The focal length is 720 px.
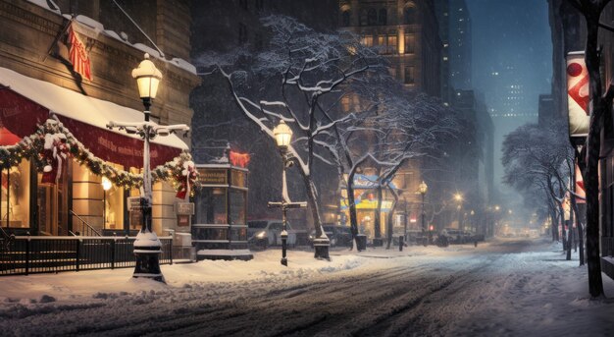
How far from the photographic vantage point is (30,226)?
21.4m

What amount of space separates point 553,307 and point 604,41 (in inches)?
550

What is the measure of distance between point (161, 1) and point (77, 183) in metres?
8.65

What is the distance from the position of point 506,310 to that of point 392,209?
49685 millimetres

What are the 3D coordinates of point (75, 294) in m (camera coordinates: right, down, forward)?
(-4.89, 2.65, 15.16)

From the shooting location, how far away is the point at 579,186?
3278 centimetres

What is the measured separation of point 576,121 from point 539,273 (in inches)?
239

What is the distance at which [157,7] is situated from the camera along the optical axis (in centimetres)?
2855

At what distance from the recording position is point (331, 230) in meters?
62.1

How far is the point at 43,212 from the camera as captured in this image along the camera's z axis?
2289 centimetres

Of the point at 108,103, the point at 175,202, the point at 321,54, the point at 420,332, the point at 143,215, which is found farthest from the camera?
the point at 321,54

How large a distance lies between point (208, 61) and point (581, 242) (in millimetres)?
28453

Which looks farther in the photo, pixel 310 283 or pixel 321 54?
pixel 321 54

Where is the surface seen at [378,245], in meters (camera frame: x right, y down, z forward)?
(5.74, 6.18, 58.09)

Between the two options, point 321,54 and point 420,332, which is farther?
point 321,54

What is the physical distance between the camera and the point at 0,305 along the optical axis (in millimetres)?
12742

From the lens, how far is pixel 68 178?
23.6m

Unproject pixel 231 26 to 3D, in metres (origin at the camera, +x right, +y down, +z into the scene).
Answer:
(-6.78, -12.85, 65.00)

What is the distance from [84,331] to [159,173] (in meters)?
12.9

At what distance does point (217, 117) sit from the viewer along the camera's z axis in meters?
63.6

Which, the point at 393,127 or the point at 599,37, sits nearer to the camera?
the point at 599,37

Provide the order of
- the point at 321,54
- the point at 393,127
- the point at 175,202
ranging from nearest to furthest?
the point at 175,202, the point at 321,54, the point at 393,127

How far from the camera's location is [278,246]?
5162 cm
